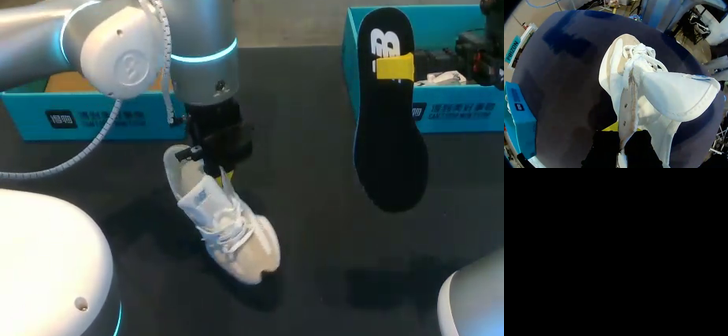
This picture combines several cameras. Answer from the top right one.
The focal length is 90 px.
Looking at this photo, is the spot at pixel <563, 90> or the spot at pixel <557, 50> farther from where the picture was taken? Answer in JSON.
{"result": "spot at pixel <557, 50>"}
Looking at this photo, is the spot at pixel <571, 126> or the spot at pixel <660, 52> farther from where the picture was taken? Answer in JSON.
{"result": "spot at pixel <660, 52>"}
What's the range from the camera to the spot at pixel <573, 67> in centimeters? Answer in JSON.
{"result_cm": 28.6}
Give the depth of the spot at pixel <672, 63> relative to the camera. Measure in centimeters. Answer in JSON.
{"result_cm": 27.4}
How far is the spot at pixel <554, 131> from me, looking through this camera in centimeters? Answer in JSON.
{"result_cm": 23.7}
